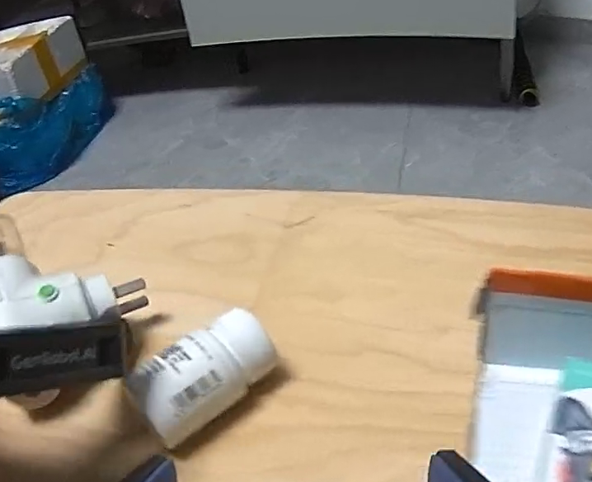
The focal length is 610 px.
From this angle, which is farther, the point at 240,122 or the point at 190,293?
the point at 240,122

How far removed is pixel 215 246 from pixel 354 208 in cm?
7.7

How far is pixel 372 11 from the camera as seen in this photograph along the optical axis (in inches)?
39.99

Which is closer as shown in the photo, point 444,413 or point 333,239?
point 444,413

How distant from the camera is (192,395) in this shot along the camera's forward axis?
0.724 feet

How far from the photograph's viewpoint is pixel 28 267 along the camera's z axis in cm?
24.9

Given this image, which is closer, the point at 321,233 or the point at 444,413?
the point at 444,413

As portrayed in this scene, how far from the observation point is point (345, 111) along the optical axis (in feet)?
3.983

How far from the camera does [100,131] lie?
1325 mm

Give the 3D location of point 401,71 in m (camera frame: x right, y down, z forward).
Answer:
(0.232, -0.380, 1.322)

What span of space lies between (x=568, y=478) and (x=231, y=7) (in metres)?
1.054

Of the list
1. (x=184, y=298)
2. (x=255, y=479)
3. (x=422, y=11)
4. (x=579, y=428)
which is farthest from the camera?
(x=422, y=11)

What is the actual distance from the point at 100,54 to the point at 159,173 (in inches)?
21.49

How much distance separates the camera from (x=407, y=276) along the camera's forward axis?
285mm

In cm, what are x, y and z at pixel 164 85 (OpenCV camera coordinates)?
(-31.6, -38.2, 144.3)

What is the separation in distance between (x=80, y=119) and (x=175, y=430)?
1.165 metres

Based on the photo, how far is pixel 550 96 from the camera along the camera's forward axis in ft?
3.870

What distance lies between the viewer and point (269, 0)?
1044 mm

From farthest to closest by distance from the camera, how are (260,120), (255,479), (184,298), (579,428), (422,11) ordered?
(260,120)
(422,11)
(184,298)
(255,479)
(579,428)

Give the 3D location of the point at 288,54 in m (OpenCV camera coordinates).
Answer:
(-0.020, -0.462, 1.472)

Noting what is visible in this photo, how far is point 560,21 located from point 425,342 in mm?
1389

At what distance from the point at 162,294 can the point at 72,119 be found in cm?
104.7

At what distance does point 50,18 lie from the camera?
1.280 metres
